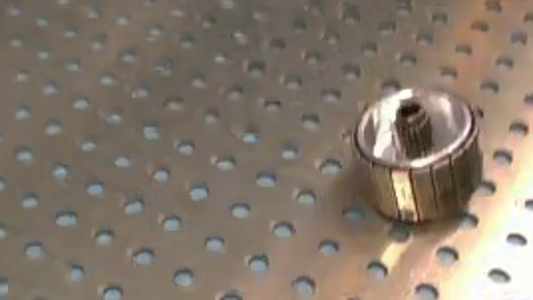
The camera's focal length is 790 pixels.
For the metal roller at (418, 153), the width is 3 centimetres.
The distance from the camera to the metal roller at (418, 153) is 23 centimetres.
